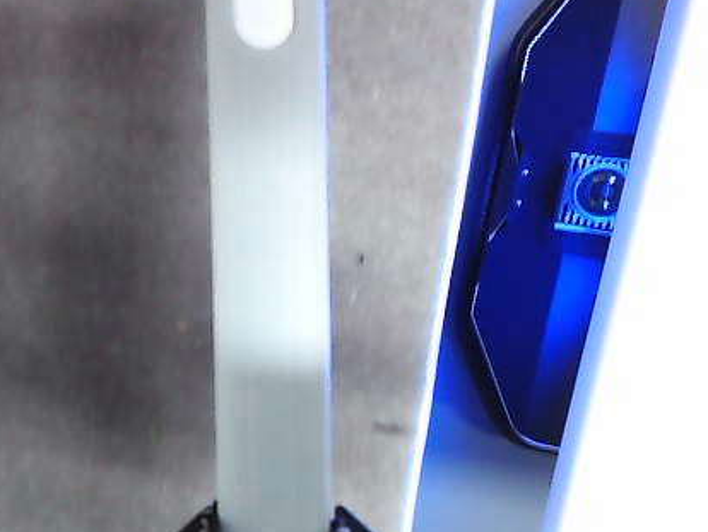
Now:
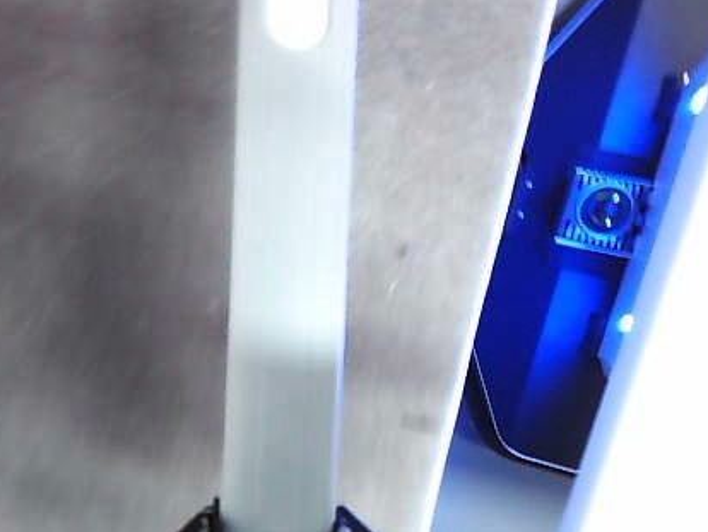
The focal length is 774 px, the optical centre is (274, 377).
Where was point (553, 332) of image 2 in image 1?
[560, 319]
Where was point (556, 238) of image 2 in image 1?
[555, 223]
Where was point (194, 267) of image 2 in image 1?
[162, 289]
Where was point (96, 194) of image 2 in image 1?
[62, 225]
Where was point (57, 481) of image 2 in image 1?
[47, 508]
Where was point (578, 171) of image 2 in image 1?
[573, 155]
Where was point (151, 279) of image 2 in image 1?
[121, 304]
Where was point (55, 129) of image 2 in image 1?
[18, 165]
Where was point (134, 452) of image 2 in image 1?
[119, 474]
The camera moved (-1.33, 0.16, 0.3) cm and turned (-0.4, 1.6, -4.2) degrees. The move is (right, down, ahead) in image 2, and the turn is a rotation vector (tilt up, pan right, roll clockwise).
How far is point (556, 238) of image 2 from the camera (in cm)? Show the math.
Match in image 1: (555, 223)
Lens distortion: small
With the camera's turn undone = (555, 223) rotated by (0.4, -1.6, 4.2) degrees = (542, 239)
Shift in x = 542 - 556 = -14 px
Pixels from centre = 542 - 274 = 268 px
Depth = (focal length * move right - pixels from centre * move ahead) / shift = (774 * (-1.33) - 268 * 0.3) / (-14) = (-1029.42 - 80.4) / (-14) = -1109.82 / (-14) = 79.3 cm
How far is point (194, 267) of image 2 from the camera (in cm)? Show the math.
Match in image 1: (162, 289)
Lens distortion: small
With the camera's turn undone = (162, 289) rotated by (0.4, -1.6, 4.2) degrees = (147, 274)
Shift in x = 147 - 194 = -47 px
Pixels from centre = 147 - 274 = -127 px
Depth = (focal length * move right - pixels from centre * move ahead) / shift = (774 * (-1.33) - (-127) * 0.3) / (-47) = (-1029.42 - (-38.1)) / (-47) = -991.32 / (-47) = 21.1 cm
